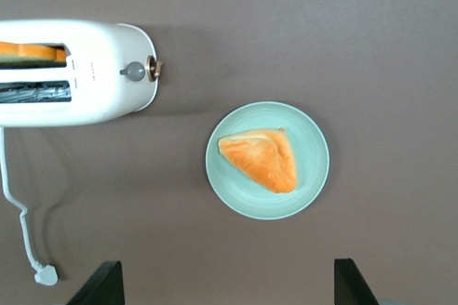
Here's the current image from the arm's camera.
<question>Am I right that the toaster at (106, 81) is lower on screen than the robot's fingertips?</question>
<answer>no</answer>
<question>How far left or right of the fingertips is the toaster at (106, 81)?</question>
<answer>left 16.7 centimeters</answer>
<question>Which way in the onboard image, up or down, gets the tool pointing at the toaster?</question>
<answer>up</answer>
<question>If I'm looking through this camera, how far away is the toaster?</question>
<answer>42.3 centimeters</answer>
